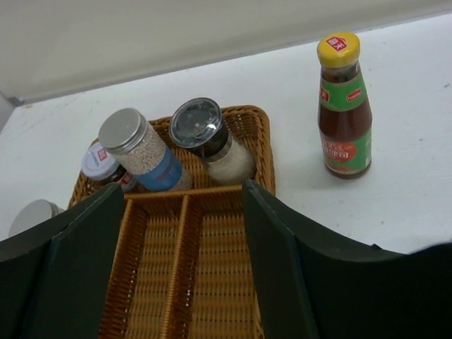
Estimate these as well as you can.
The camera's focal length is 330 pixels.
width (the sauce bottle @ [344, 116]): 4.4 cm
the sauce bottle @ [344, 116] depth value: 30.5 cm
